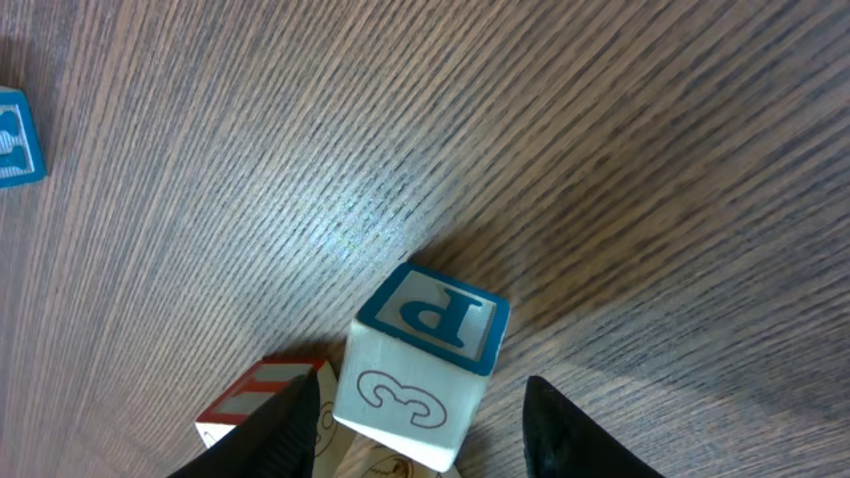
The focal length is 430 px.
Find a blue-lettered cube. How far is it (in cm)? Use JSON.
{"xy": [426, 333], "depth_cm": 8.7}
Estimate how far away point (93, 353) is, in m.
0.18
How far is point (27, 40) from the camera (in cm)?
12.8
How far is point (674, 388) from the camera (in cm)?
10.0
